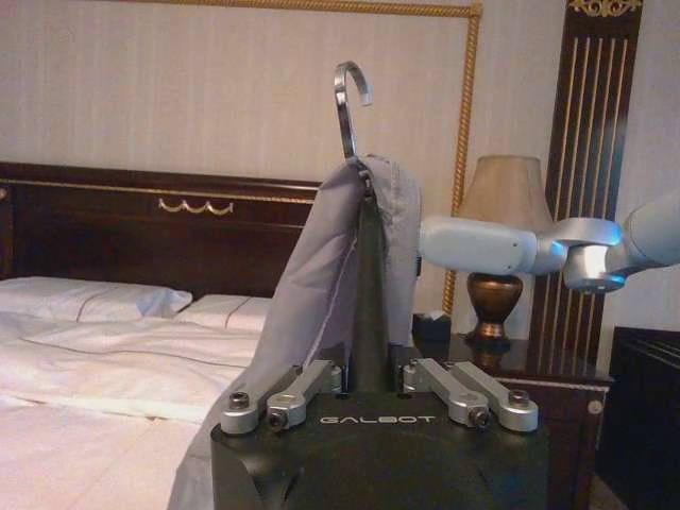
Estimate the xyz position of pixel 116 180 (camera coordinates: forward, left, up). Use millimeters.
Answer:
(1892, 1026, 366)

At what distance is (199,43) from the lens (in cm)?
188.8

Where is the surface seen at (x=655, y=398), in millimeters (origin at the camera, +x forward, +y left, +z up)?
(1588, -1196, -529)

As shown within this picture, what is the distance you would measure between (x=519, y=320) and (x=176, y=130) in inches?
69.96

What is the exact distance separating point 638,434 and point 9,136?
305.4 centimetres

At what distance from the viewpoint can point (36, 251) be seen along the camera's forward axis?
1952mm

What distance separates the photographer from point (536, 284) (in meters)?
1.86

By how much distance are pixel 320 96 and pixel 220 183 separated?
595 millimetres

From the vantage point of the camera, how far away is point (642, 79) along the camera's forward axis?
179.0 cm

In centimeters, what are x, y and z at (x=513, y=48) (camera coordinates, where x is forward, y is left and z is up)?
(181.3, -74.8, 92.6)

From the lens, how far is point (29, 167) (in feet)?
6.25

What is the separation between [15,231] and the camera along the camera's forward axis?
6.378ft

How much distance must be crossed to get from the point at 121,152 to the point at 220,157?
1.547ft

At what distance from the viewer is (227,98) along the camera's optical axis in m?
1.90

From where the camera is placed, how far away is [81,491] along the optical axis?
1.995 feet

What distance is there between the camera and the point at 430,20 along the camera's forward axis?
71.96 inches

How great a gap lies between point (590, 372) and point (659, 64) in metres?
1.37

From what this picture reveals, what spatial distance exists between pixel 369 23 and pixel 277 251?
1.09 m
